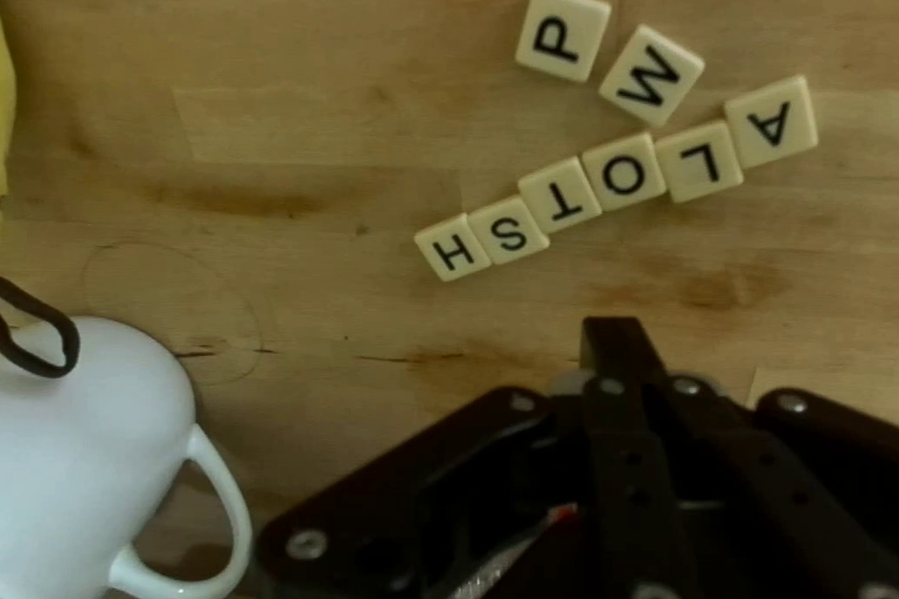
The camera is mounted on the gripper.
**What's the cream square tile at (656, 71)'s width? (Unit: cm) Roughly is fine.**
2 centimetres

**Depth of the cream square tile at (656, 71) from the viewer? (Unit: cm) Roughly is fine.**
15 centimetres

